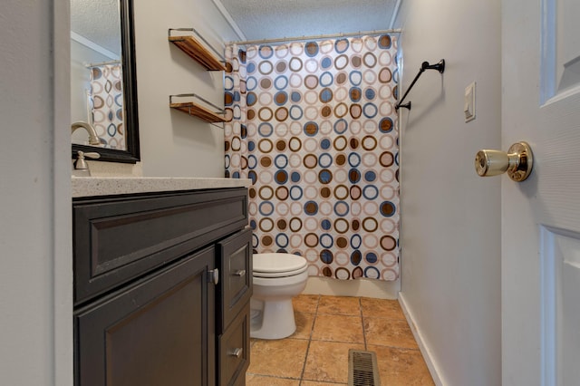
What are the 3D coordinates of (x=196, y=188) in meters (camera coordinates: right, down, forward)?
(-0.25, -0.01, 0.77)

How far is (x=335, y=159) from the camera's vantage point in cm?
215

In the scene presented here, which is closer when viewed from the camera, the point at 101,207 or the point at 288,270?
the point at 101,207

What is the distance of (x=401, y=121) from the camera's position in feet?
6.77

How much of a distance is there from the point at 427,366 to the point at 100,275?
1529mm

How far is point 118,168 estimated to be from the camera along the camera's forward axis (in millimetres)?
1186

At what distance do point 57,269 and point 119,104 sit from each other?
3.59 ft

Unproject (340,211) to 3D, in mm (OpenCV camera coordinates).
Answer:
(383, 141, 2168)

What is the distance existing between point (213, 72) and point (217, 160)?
0.64m

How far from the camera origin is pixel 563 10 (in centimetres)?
37

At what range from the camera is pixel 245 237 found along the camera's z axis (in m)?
1.12

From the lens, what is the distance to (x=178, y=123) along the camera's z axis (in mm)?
1650

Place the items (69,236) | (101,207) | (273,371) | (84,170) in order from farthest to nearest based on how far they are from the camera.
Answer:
(273,371) → (84,170) → (101,207) → (69,236)

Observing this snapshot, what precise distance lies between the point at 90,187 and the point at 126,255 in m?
0.15

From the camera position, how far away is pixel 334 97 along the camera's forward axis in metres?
2.13

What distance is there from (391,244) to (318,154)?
864 mm

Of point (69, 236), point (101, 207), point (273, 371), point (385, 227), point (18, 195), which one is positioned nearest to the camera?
point (18, 195)

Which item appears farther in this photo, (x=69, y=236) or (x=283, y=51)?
(x=283, y=51)

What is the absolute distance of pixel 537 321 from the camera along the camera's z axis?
1.35 feet

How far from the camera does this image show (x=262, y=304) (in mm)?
1901

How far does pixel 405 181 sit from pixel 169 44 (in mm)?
1696

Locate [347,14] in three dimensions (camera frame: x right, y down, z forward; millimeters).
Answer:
(438, -1354, 2164)

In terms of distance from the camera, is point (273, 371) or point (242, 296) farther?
point (273, 371)
